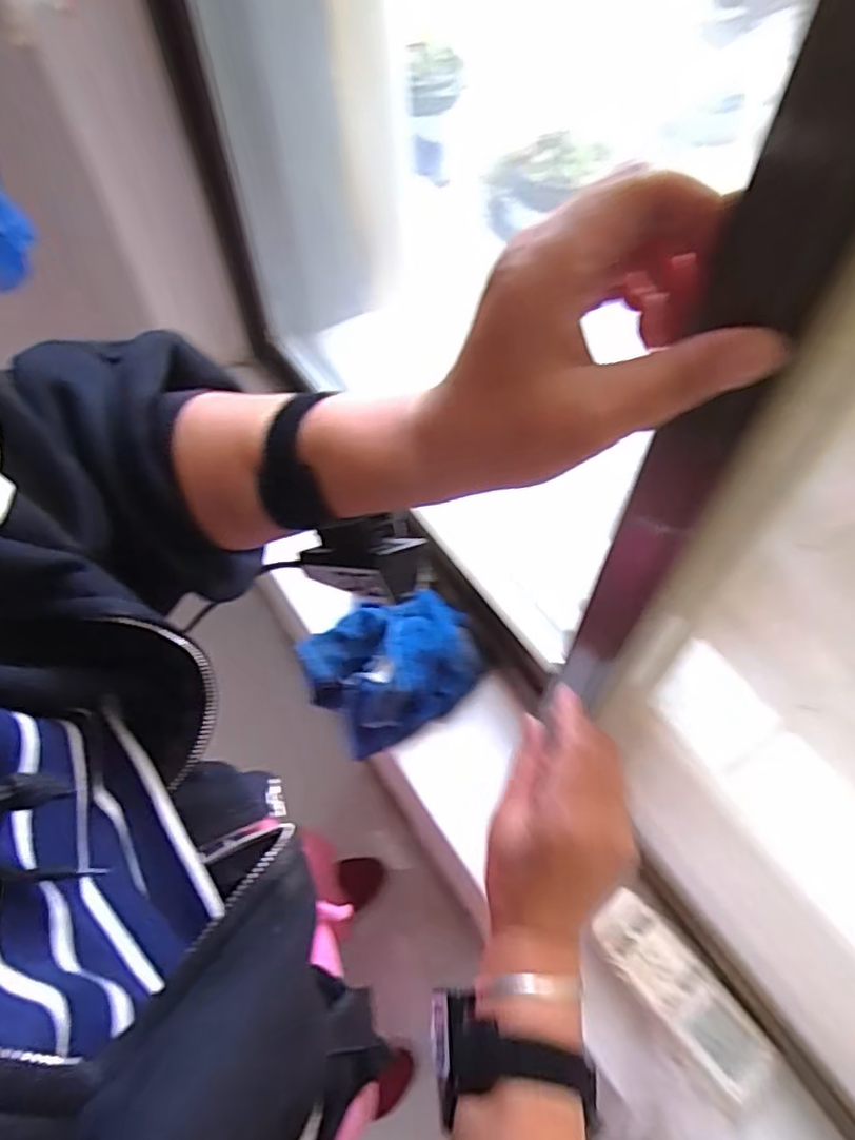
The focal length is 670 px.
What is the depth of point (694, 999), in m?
0.496
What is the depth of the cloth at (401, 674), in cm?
63.2
